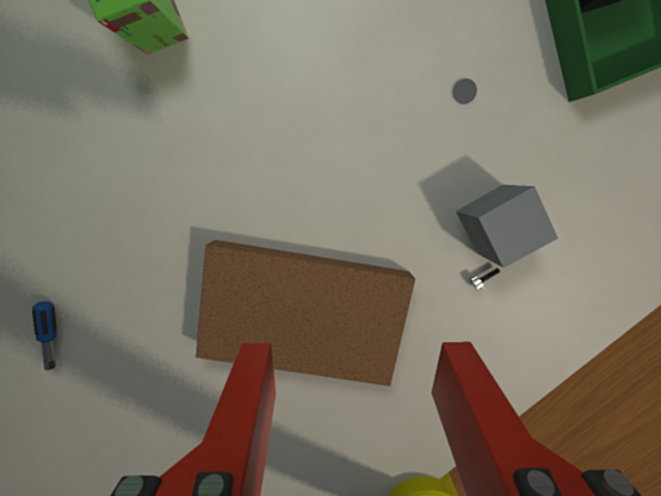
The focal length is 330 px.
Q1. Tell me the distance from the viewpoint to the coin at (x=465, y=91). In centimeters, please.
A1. 28.9 centimeters.

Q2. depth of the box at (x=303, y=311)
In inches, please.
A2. Estimated at 12.1 inches.

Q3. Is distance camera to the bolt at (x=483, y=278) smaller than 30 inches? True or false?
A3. true

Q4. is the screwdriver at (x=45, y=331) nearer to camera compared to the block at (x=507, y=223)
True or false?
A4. false

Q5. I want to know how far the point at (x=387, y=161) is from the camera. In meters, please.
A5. Approximately 0.304 meters.

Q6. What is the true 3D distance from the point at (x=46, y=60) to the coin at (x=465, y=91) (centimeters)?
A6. 36.5 centimeters

